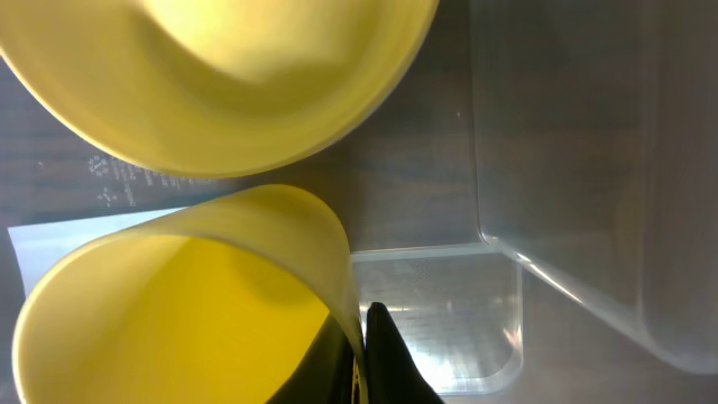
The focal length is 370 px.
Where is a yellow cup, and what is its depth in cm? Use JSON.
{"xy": [210, 88], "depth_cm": 13.4}
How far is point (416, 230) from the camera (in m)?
0.161
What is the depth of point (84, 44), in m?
0.107
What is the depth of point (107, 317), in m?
0.104
